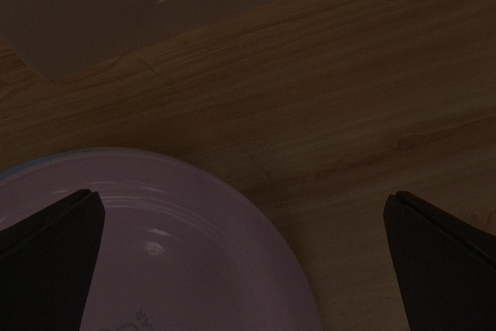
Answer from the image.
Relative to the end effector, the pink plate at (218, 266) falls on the left.
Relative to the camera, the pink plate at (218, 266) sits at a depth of 10.5 inches.
